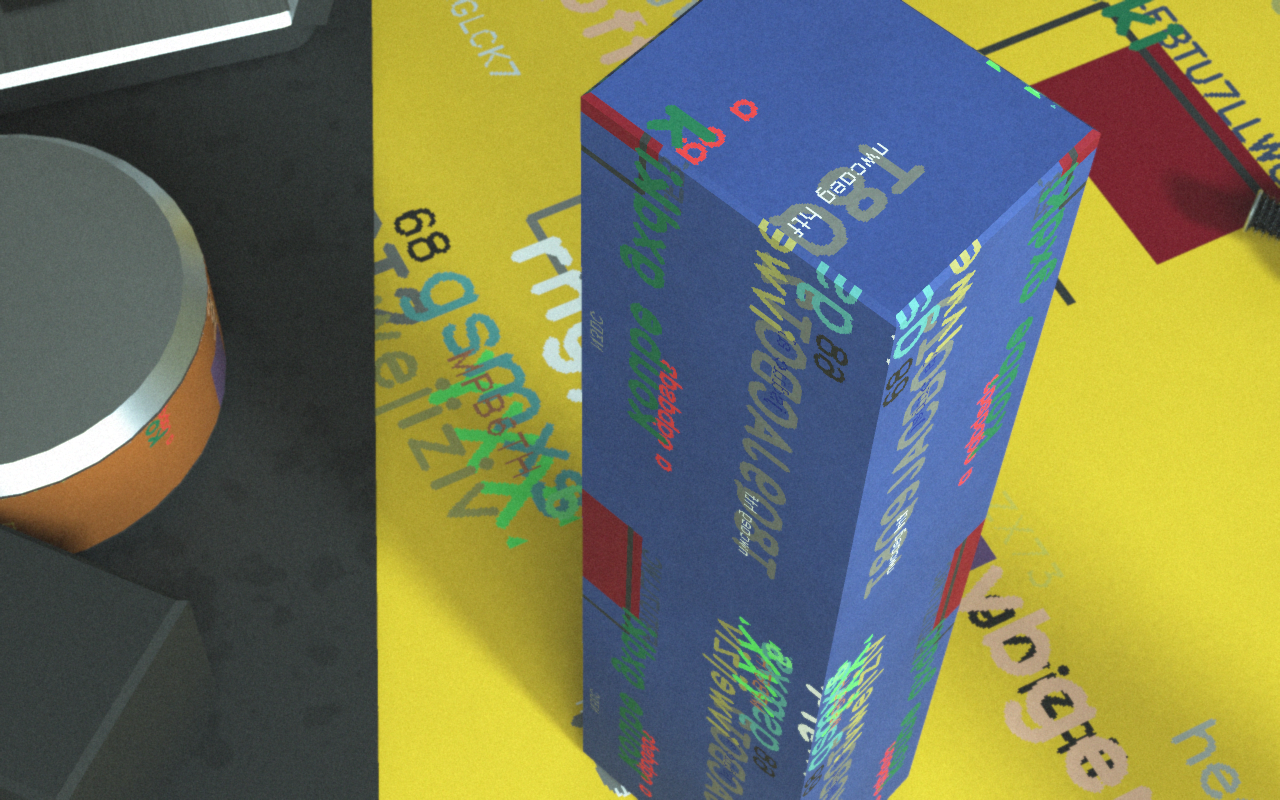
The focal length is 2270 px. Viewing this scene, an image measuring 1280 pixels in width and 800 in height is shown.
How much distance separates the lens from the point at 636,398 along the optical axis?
30.5 centimetres

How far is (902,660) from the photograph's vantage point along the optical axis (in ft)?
1.159

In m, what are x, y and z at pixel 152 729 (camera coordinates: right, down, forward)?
(-0.085, 0.057, 0.394)

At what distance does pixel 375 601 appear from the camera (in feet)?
1.427

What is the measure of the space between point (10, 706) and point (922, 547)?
158 millimetres

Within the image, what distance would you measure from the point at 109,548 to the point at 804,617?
0.588ft

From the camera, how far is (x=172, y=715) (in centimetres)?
40.1

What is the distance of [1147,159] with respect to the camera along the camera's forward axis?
500 millimetres

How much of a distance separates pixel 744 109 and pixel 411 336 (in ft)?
0.716

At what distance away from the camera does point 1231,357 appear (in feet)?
1.548

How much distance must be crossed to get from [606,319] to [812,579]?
4.4 cm

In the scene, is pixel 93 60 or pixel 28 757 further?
pixel 93 60

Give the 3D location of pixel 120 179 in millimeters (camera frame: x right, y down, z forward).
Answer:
(-102, -43, 444)

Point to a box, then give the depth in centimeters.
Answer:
(799, 382), 27.0 centimeters

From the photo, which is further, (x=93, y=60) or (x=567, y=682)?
(x=93, y=60)

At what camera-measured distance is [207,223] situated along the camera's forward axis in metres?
0.483

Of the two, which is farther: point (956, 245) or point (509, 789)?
point (509, 789)

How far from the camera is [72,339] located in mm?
424
